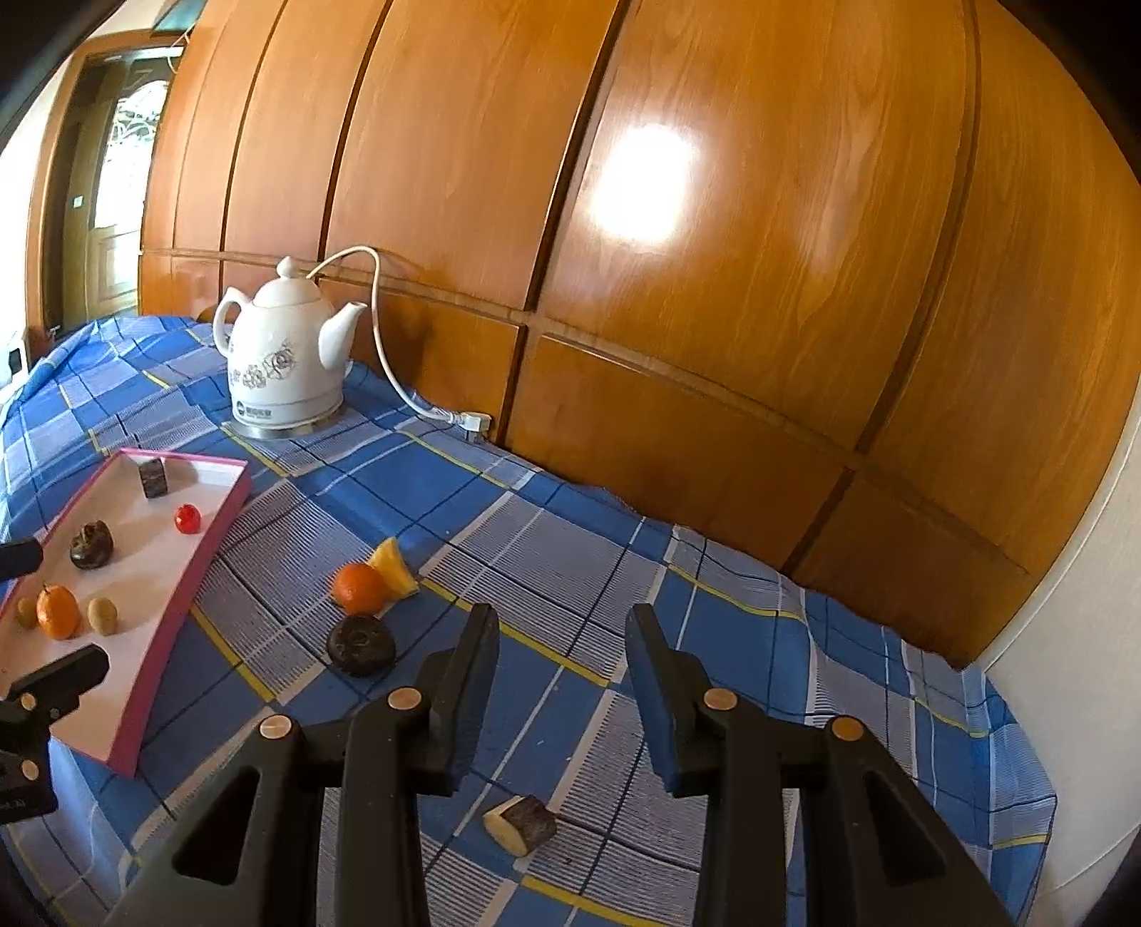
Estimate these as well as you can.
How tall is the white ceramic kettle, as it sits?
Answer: 15.9 centimetres
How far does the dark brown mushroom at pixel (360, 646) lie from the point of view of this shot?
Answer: 24.4 centimetres
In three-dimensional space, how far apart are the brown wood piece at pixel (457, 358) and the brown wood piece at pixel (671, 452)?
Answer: 28.3 centimetres
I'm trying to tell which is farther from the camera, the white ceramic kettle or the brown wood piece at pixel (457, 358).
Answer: The brown wood piece
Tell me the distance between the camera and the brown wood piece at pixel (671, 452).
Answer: 46.6 centimetres
